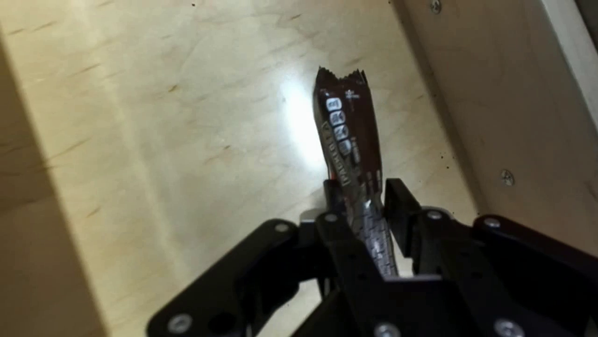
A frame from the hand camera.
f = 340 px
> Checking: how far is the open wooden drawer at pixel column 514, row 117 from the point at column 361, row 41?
0.100 m.
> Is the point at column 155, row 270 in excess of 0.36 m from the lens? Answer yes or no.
No.
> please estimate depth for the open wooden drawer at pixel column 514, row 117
0.162 m.
